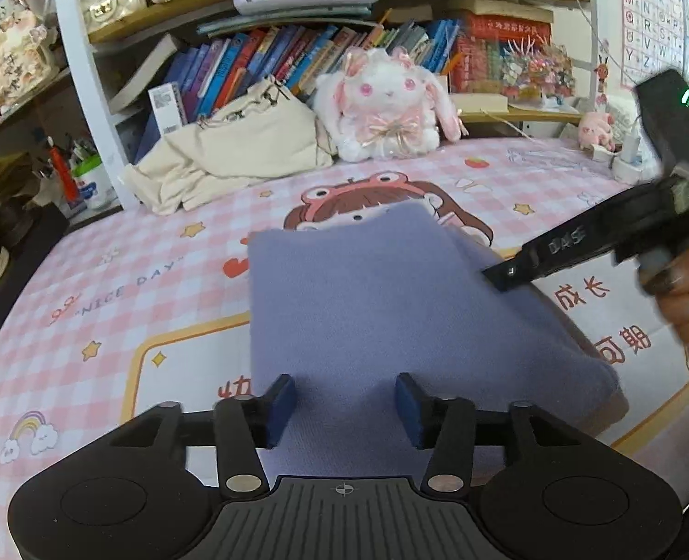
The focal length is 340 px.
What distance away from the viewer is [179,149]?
1.543ft

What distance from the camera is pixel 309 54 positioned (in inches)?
19.72

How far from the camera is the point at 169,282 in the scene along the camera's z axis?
33.4cm

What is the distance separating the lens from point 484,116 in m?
0.545

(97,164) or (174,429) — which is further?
(97,164)

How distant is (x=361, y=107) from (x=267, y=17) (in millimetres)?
228

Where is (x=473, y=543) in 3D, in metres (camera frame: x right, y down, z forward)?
(0.021, 0.042, 0.040)

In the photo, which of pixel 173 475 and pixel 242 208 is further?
pixel 242 208

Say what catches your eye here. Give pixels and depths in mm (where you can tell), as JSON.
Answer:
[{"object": "lavender folded garment", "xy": [391, 313]}, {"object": "cream garment", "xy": [234, 152], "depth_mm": 486}, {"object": "pink checked cartoon mat", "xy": [115, 304], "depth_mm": 320}]

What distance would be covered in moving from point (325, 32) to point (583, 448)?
0.627 meters

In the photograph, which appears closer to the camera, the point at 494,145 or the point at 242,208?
the point at 242,208

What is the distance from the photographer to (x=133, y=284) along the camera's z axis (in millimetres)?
343

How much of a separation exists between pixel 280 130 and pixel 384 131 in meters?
0.158

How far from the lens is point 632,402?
0.546ft

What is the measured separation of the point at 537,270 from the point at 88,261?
540 millimetres

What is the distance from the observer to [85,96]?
15.04 inches

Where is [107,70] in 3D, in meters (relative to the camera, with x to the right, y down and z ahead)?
(-0.436, -0.396, 0.438)

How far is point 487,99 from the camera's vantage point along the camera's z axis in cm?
55.0
